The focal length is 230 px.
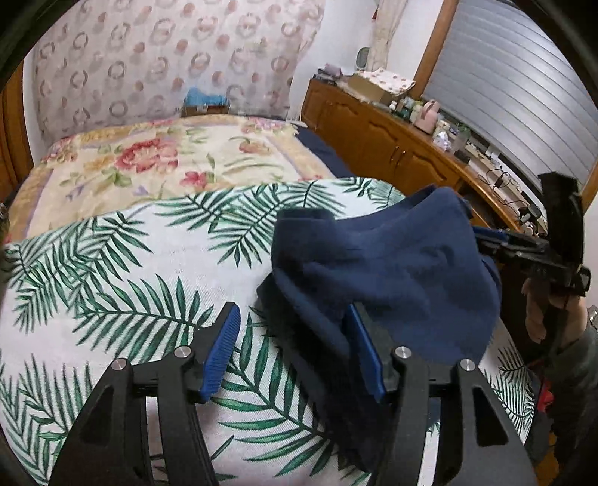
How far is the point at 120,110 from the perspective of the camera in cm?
106.3

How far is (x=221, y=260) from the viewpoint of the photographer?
0.552 ft

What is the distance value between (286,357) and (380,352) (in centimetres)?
7.4

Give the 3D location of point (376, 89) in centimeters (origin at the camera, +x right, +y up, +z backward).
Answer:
(54.9, 107.9, -119.3)

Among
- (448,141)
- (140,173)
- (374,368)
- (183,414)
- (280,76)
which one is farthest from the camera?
(280,76)

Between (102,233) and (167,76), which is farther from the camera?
(167,76)

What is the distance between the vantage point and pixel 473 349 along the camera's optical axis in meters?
0.118

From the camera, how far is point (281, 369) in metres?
0.128

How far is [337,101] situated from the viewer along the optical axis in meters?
1.429

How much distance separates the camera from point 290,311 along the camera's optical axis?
142 millimetres

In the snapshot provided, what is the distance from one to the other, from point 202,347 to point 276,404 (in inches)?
2.60

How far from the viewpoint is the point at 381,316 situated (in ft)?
0.423

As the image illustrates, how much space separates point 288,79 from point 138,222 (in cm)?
190.0

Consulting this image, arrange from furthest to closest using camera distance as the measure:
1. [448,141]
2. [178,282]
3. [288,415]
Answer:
[448,141] → [178,282] → [288,415]

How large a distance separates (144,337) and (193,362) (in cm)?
7.2

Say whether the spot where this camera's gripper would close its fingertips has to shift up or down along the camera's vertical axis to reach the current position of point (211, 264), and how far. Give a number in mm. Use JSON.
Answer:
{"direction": "up", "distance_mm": 25}

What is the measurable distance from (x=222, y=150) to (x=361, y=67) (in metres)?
1.628

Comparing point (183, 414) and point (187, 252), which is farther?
point (187, 252)

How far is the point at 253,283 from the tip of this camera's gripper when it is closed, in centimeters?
4.4

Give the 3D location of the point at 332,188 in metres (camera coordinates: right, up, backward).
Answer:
(0.047, 0.076, -0.272)

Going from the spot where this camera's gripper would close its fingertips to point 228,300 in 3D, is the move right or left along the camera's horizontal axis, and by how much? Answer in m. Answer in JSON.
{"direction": "left", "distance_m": 0.044}

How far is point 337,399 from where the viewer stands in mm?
109

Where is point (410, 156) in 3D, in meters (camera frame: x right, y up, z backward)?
(0.647, 0.527, -1.084)

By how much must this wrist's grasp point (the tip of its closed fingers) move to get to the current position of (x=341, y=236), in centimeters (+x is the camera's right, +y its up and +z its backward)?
(2.8, 4.3, -0.4)

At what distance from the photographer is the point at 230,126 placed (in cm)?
96.3

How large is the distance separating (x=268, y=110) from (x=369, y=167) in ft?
3.196
